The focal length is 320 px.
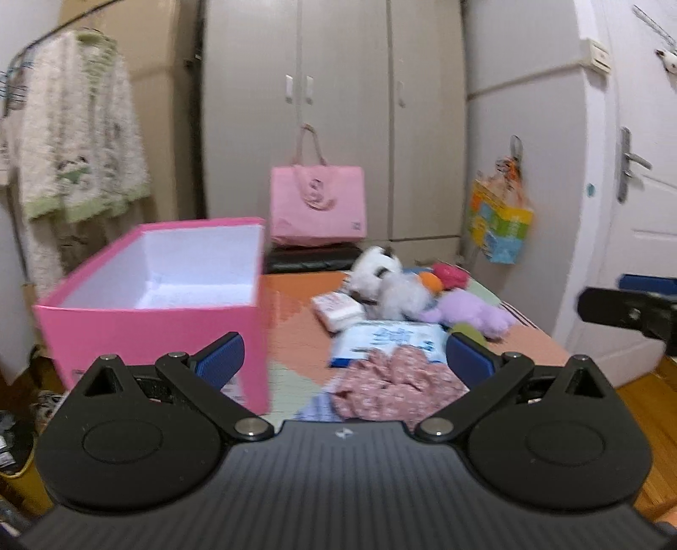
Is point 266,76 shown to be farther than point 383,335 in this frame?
Yes

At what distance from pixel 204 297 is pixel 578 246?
88.6 centimetres

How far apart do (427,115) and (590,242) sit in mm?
773

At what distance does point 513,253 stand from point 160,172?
4.344 feet

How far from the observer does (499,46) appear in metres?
0.871

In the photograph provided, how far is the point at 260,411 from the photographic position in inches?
9.30

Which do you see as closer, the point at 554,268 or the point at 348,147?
the point at 554,268

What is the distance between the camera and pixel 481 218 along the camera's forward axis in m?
0.997

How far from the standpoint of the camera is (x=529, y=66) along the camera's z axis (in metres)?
0.743

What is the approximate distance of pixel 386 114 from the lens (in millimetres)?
1093

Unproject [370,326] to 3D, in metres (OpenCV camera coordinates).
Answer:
(0.032, 0.074, 0.353)

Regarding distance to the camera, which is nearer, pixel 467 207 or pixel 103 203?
pixel 103 203

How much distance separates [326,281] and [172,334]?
0.338 meters

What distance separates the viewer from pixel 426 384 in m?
0.229

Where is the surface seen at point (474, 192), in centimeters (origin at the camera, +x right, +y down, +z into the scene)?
(47.4, -24.5, 104.0)

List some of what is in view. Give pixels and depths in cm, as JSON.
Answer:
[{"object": "flowery pink cloth", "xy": [397, 387], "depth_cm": 23.2}, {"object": "pink box", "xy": [148, 296], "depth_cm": 42.3}]

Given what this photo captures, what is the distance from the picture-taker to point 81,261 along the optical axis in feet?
3.429

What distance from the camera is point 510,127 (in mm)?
926
